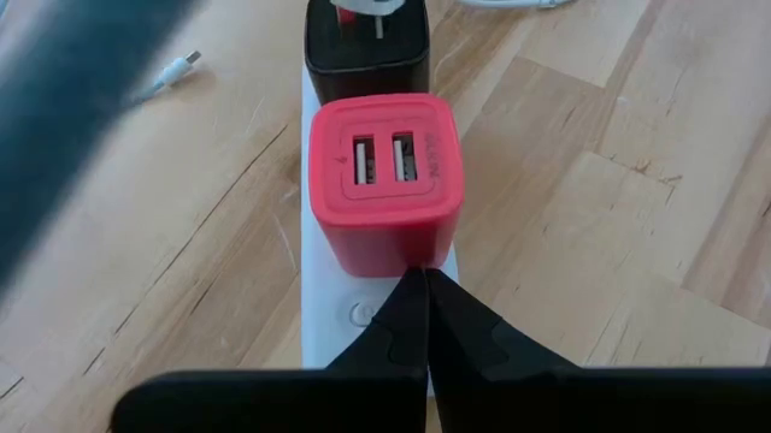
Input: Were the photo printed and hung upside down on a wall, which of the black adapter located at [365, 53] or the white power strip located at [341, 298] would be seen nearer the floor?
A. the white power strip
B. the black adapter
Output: B
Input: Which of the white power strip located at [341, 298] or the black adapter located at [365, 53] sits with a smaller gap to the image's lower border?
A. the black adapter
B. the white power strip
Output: B
